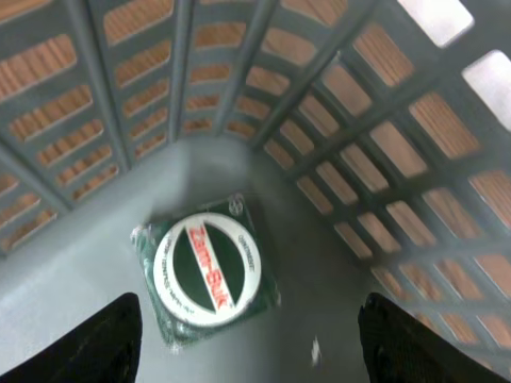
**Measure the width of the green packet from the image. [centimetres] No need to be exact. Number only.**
6

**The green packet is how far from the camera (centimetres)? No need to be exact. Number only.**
17

